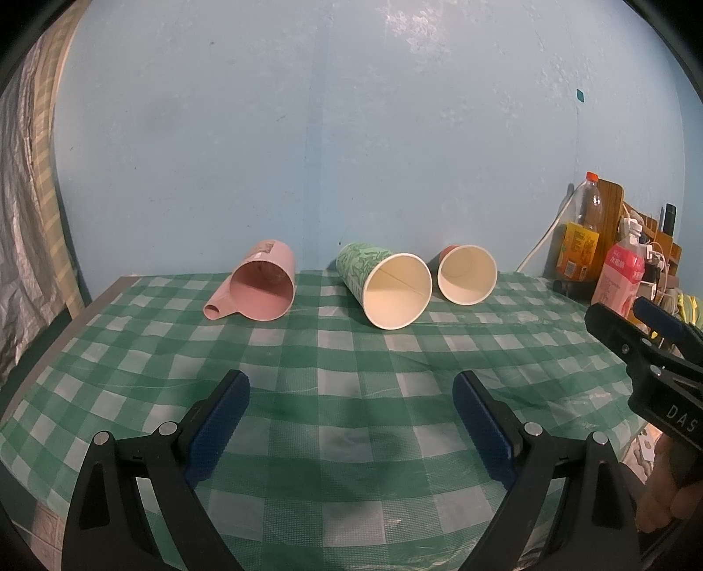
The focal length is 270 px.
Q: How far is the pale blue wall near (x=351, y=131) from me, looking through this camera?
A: 33.7 centimetres.
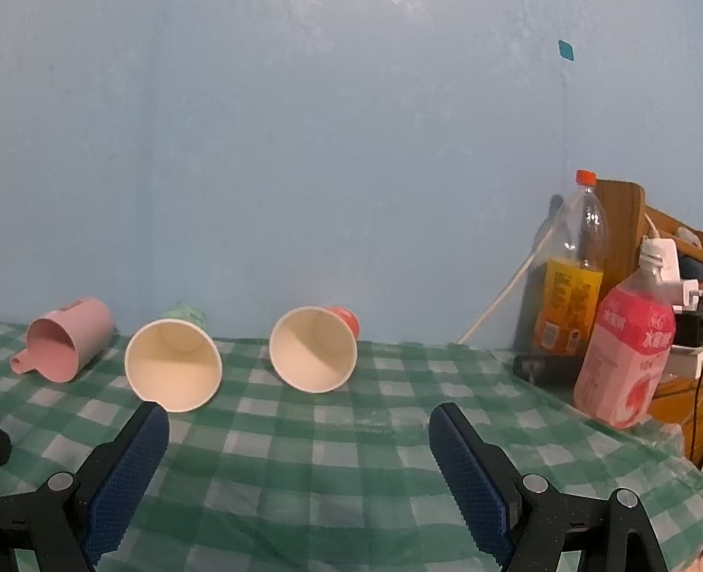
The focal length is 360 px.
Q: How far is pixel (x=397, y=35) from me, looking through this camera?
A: 37.5 centimetres.
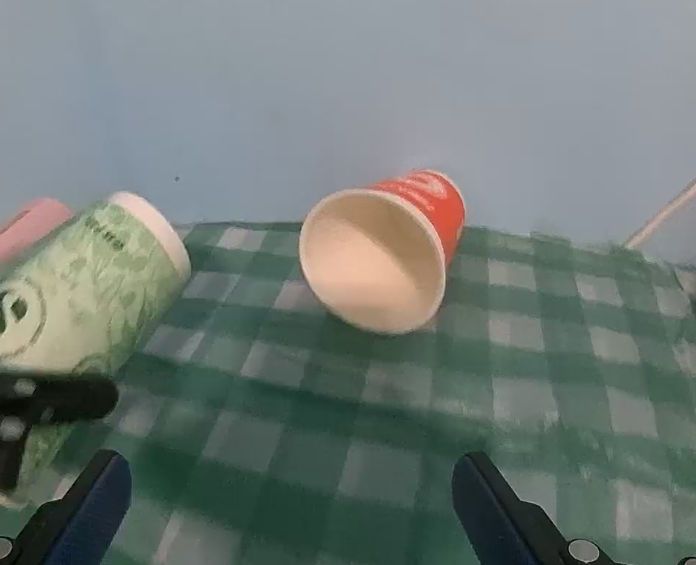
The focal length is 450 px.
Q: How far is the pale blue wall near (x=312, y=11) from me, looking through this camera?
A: 25.9 centimetres.
